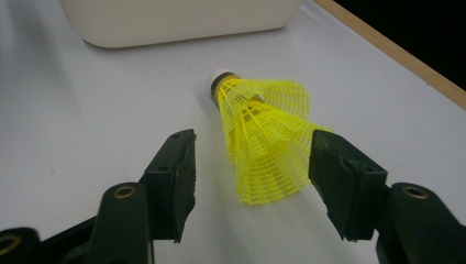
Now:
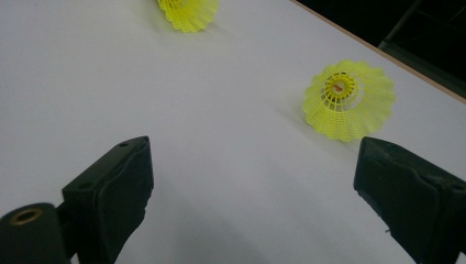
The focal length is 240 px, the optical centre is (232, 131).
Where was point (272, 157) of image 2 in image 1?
out of view
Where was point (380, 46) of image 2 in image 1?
out of view
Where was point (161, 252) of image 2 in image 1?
out of view
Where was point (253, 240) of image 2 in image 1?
out of view
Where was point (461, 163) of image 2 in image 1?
out of view
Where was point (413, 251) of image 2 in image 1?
on the gripper
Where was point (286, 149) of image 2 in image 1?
out of view
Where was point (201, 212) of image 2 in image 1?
out of view
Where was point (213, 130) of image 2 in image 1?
out of view
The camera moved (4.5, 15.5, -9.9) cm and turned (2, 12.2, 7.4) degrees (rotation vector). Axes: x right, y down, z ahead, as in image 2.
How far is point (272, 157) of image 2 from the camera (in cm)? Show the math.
Match in image 1: out of view, so can't triangulate
Depth ≈ 17.2 cm
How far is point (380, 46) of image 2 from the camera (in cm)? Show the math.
Match in image 1: out of view, so can't triangulate
Depth ≈ 142.6 cm
